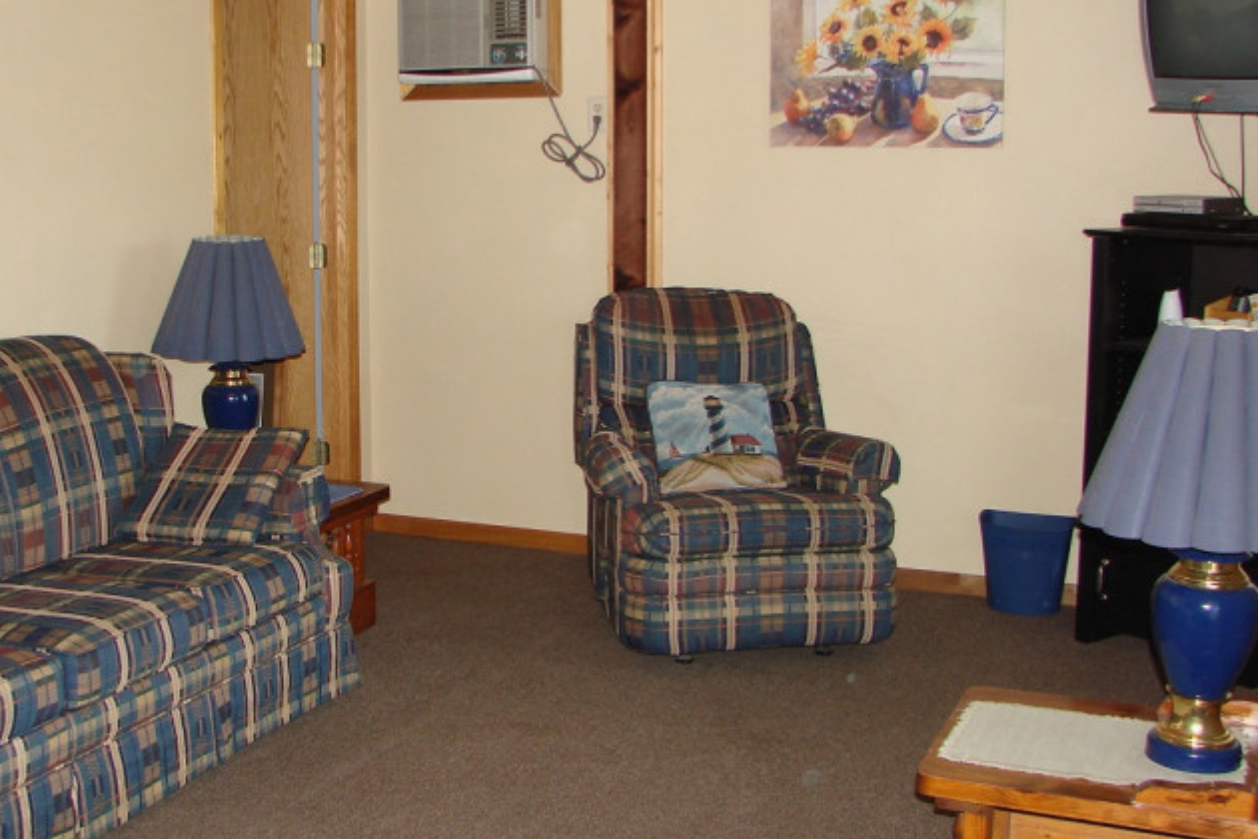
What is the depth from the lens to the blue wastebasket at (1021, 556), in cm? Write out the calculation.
Edges: (1025, 511), (1025, 616)
Actual span across the line of sight ≈ 32.4 cm
Span in the image = 616 - 511 = 105 px
Focal length ≈ 1590 px
Depth = focal length · actual span / span in the image = 1590 · 32.4 / 105 = 490.6 cm
